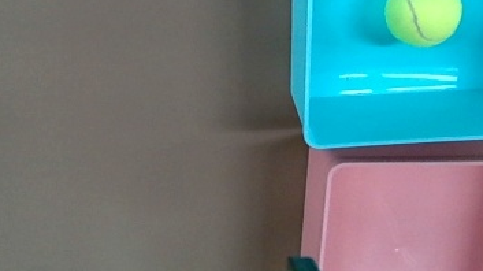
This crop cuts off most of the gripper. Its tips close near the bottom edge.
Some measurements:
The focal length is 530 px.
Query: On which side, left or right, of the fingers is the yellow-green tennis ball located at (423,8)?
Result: Looks like right.
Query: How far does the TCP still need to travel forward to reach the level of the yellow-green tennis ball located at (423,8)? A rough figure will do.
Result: About 0.31 m, forward only.
